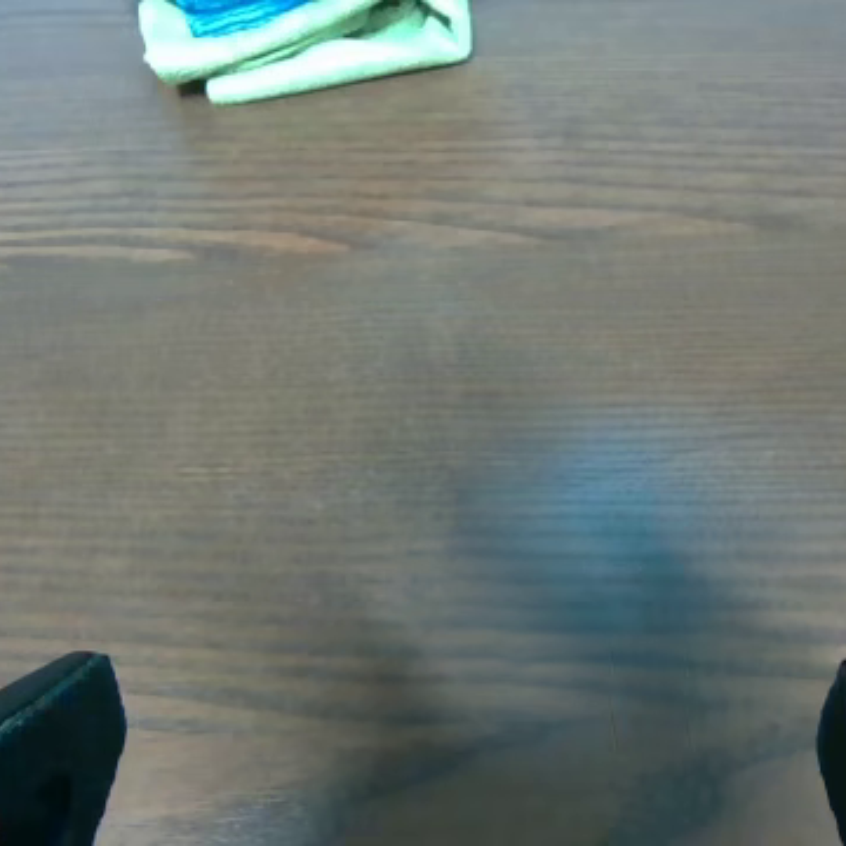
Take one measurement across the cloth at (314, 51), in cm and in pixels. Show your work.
Physical size ≈ 15.1 cm
Edge pixels: (146, 51), (471, 51)
Size in pixels = 471 - 146 = 325 px
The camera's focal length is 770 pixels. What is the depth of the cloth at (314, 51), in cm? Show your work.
Distance from the camera = focal length · physical size / size in pixels = 770 · 15.1 / 325 = 35.8 cm
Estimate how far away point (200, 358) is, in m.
0.273
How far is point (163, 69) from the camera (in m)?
0.344
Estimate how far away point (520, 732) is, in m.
0.196
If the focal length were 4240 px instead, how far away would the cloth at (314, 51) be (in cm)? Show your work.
Distance from the camera = focal length · physical size / size in pixels = 4240 · 15.1 / 325 = 197.0 cm
